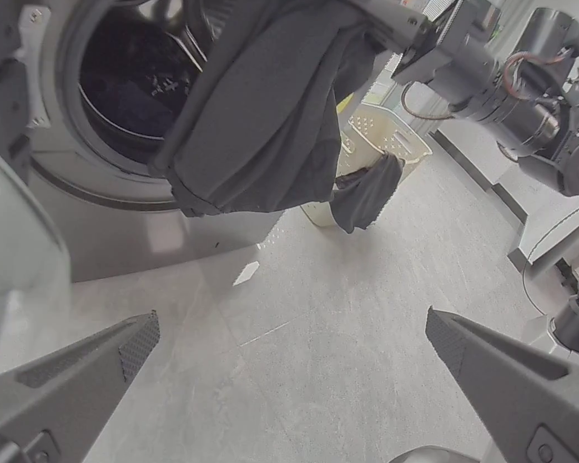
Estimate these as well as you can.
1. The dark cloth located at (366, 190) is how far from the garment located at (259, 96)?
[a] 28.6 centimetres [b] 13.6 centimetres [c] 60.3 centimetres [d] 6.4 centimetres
c
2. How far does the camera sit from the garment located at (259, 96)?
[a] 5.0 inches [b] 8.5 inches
b
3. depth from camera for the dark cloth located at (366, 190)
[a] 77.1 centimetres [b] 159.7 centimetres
a
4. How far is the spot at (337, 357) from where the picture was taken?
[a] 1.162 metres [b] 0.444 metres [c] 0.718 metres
c
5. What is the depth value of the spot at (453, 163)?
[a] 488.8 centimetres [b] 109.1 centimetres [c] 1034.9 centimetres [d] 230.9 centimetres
d
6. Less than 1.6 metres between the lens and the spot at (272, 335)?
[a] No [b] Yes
b
